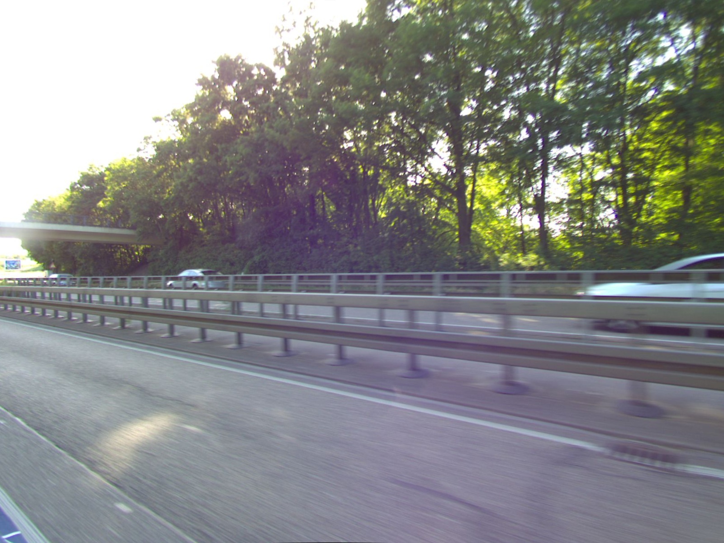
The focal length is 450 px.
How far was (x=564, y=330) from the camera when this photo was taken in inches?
350

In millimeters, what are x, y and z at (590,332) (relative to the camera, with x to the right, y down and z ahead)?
(3534, 918, 7273)

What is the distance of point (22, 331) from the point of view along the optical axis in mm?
12762

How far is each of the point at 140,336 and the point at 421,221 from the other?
64.7 feet

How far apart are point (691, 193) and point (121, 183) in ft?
141

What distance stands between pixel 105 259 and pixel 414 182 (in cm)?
4481

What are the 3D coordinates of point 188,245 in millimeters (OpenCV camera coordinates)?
(-19669, -2869, 49836)

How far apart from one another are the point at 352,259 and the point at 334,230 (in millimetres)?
6647

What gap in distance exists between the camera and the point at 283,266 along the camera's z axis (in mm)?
32620

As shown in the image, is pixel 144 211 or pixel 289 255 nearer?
pixel 289 255

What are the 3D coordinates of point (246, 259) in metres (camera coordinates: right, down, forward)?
(-9.43, -0.99, 36.12)

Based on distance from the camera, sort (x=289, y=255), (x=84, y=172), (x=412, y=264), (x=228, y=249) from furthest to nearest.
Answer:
(x=84, y=172) → (x=228, y=249) → (x=289, y=255) → (x=412, y=264)

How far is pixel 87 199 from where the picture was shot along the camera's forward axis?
50.7 m

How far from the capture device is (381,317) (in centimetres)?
1173

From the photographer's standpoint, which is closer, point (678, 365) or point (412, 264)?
point (678, 365)

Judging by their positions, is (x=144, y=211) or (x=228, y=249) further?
(x=144, y=211)

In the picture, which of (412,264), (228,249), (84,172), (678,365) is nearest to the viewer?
(678,365)

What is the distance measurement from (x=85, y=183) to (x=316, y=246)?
3326 centimetres

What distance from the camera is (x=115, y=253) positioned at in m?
54.3

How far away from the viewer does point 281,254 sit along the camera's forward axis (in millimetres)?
33083

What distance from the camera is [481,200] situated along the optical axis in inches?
1323

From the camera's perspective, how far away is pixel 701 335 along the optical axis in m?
6.47

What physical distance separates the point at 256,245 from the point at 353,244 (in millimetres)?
9150
